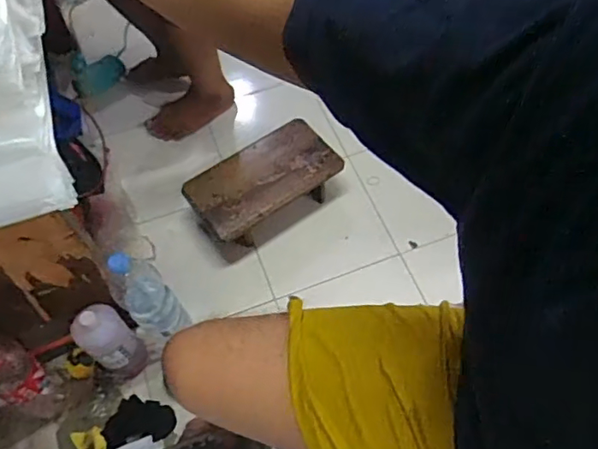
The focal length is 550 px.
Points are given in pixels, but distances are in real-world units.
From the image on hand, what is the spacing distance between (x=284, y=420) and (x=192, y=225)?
721 mm

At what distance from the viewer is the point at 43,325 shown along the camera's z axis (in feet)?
3.187

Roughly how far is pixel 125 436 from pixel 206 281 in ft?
1.087

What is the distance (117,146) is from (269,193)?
1.471ft

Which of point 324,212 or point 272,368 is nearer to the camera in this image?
point 272,368

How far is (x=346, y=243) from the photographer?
1236 mm

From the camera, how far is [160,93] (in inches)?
56.24

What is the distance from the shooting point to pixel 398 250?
121.4cm

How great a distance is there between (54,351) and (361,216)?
27.52 inches

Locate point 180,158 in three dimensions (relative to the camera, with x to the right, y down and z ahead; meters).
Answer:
(-0.305, -0.168, 1.415)

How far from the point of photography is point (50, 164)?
1.387 feet

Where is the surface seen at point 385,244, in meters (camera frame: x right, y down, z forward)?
(0.193, 0.045, 1.222)

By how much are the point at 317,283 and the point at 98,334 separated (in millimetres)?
465

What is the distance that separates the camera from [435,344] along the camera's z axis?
0.542 metres

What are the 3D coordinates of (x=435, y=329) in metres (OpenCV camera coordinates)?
(0.139, 0.107, 0.556)

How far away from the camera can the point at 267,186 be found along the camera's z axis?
1.201m

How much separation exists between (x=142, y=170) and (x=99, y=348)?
1.873ft

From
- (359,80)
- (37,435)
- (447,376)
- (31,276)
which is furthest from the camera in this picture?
(37,435)

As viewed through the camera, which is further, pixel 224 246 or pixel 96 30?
pixel 96 30

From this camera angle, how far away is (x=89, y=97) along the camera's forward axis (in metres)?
1.400

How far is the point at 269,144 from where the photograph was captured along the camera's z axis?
1.259 meters

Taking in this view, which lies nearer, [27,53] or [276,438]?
[27,53]

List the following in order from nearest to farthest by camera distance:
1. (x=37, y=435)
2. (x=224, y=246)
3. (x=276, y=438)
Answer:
(x=276, y=438) < (x=37, y=435) < (x=224, y=246)
